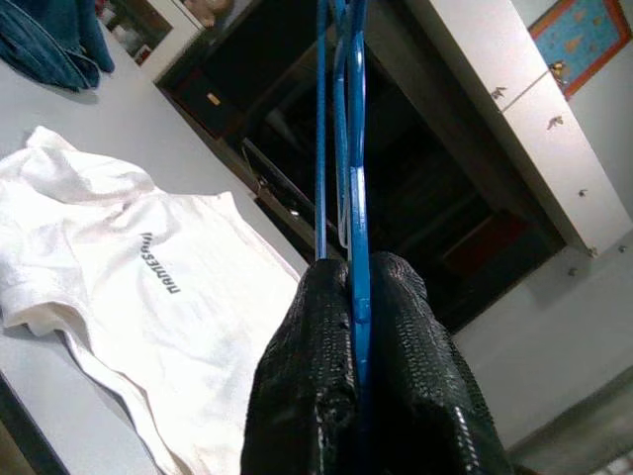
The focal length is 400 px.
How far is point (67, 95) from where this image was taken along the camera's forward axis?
586 mm

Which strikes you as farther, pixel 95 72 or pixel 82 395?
pixel 95 72

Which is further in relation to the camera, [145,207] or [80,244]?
[145,207]

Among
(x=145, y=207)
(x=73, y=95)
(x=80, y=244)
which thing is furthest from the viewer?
(x=73, y=95)

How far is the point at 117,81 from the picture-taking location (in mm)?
820

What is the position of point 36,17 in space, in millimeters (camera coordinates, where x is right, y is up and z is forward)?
(-397, 305, 570)

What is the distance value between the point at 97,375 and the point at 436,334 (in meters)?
0.265

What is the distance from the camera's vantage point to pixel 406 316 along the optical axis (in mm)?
67

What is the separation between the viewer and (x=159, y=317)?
1.190ft

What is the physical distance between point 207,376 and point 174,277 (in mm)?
125

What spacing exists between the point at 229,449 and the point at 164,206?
320mm

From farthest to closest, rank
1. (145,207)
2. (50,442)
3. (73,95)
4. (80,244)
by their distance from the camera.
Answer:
(73,95) > (145,207) > (80,244) > (50,442)

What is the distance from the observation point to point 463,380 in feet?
0.195

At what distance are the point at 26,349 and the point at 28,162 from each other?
0.194 m

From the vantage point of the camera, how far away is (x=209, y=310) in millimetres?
439

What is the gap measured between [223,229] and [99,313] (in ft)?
1.191

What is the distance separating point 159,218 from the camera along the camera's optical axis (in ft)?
1.562

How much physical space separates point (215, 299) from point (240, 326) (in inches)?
1.71

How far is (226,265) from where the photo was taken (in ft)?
1.845

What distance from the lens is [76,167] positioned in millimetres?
405

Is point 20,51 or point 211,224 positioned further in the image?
point 211,224

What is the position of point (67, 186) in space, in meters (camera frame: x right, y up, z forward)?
(-0.234, 0.043, 0.377)

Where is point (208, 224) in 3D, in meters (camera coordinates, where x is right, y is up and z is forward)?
(-0.167, 0.013, 0.621)
